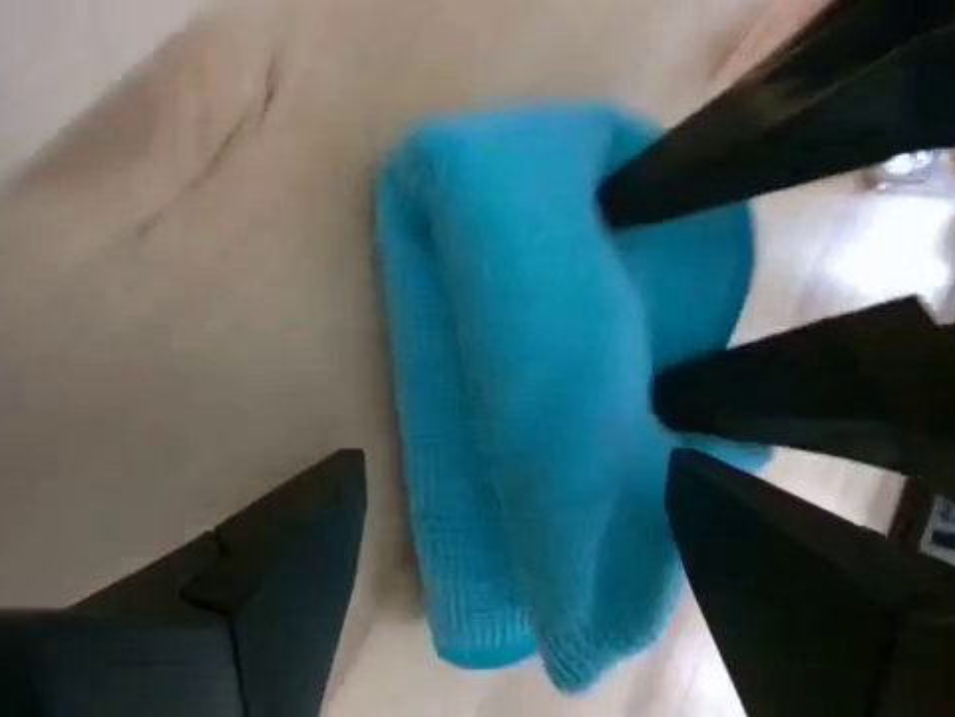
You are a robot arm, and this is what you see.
(1) Estimate the sideways and vertical offset of the blue towel at (544,307) from the gripper's line of sight.
1. 0.2 centimetres right, 2.6 centimetres up
2. 0.2 centimetres right, 2.6 centimetres down
Solution: 1
